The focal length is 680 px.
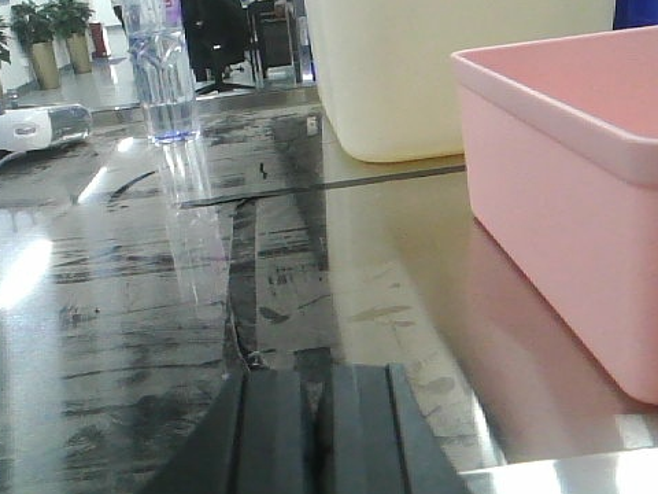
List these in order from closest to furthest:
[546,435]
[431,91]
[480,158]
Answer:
1. [546,435]
2. [480,158]
3. [431,91]

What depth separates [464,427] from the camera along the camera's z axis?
0.808 ft

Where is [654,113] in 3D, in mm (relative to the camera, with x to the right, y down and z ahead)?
(205, -84, 434)

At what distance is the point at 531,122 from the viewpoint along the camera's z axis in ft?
0.959

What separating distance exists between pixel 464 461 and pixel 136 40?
57.4 centimetres

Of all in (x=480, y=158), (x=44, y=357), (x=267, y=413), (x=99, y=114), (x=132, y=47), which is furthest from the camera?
(x=99, y=114)

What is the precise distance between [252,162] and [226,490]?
0.548 m

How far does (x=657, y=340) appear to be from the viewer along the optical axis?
9.17 inches

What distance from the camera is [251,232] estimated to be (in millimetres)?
449

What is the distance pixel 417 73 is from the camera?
52.4cm

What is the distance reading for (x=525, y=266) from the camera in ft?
1.130

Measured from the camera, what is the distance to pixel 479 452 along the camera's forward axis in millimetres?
234

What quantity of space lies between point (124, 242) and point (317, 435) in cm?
38.6

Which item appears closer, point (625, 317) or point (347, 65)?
point (625, 317)

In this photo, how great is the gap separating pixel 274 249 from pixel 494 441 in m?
0.213

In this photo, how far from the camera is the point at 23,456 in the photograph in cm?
25.0

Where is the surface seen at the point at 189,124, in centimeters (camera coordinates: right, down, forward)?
(-15.0, -13.3, 72.7)

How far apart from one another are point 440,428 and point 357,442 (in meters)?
0.167

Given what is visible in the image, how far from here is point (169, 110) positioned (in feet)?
2.315

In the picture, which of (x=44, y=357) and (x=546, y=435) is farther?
(x=44, y=357)

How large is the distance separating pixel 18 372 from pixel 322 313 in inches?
5.62

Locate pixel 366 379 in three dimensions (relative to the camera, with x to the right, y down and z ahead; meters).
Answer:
(0.006, 0.020, 0.104)

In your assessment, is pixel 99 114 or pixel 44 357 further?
pixel 99 114
